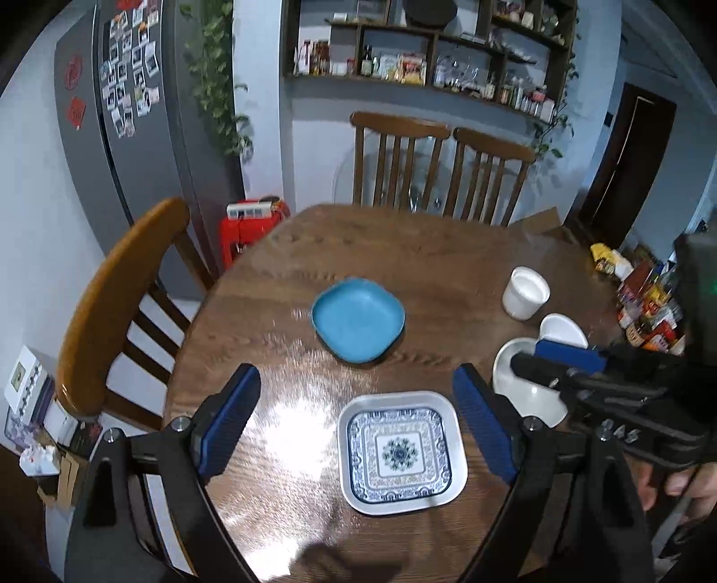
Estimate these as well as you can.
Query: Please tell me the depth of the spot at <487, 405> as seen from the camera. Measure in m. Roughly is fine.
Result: roughly 0.09 metres
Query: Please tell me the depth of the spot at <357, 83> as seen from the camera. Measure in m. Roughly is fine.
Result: roughly 1.01 metres
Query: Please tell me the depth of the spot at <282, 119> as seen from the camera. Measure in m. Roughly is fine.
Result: roughly 1.06 metres
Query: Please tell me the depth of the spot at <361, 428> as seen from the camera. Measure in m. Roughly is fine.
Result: roughly 0.30 metres
